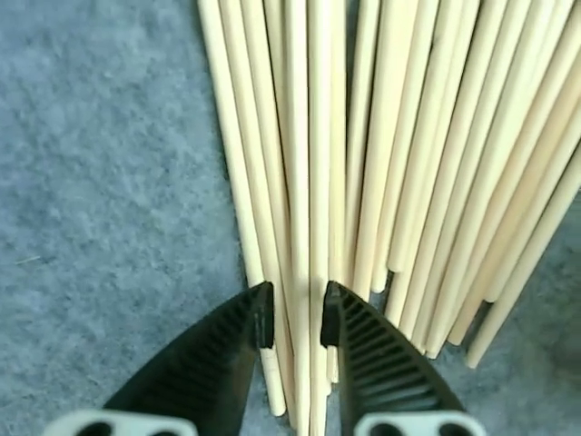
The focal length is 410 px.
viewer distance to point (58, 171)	12 centimeters
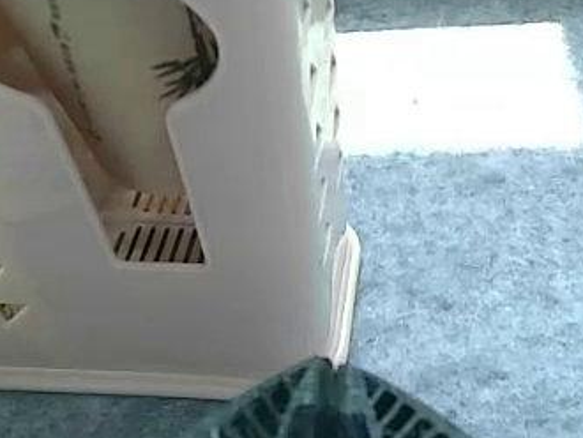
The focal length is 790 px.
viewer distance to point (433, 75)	33 centimeters
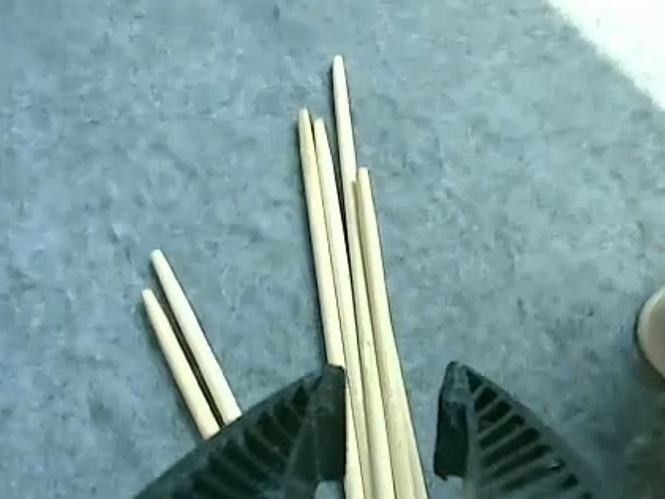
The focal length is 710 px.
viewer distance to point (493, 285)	24 centimeters
